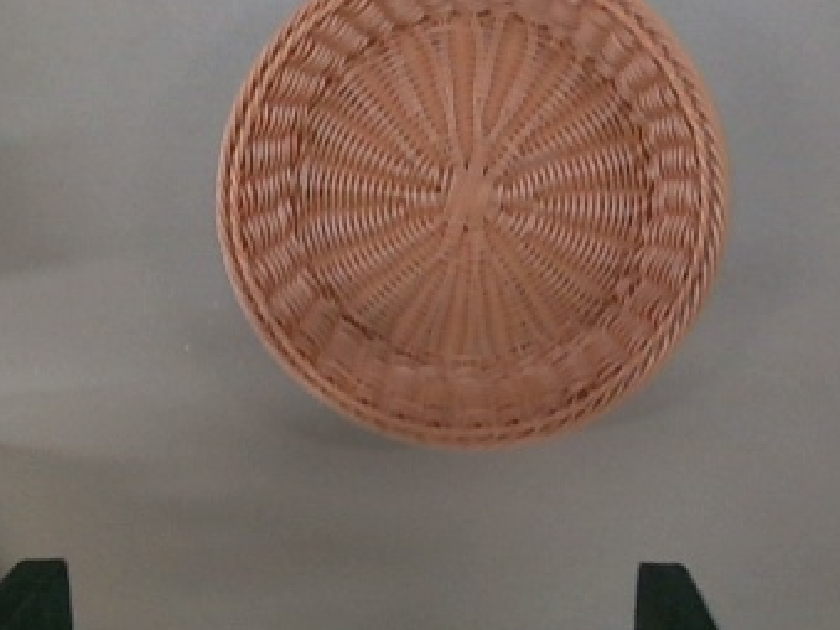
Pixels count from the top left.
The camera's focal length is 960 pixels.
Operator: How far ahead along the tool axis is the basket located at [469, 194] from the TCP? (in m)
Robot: It's 0.440 meters.
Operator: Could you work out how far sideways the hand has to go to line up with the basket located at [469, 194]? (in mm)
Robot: Probably 37 millimeters right.
